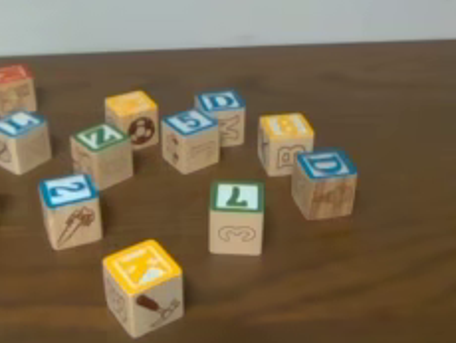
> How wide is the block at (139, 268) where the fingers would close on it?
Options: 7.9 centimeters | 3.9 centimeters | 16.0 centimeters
3.9 centimeters
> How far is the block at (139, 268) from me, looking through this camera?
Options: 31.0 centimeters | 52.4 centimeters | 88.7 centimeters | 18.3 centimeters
31.0 centimeters
